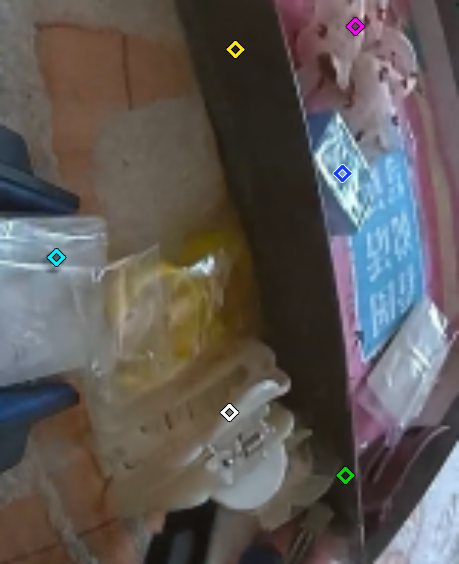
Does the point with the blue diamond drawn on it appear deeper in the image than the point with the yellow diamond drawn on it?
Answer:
yes
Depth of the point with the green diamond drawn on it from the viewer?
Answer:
The camera's distance to the point with the green diamond drawn on it comes out to 176 mm.
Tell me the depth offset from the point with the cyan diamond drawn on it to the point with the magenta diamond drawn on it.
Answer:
The camera's distance to the point with the magenta diamond drawn on it is greater than its distance to the point with the cyan diamond drawn on it by 48 mm.
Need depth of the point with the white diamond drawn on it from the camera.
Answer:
The camera depth at the point with the white diamond drawn on it is 128 mm.
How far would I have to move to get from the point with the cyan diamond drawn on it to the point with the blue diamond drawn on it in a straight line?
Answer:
The real-world distance between the point with the cyan diamond drawn on it and the point with the blue diamond drawn on it is approximately 111 mm.
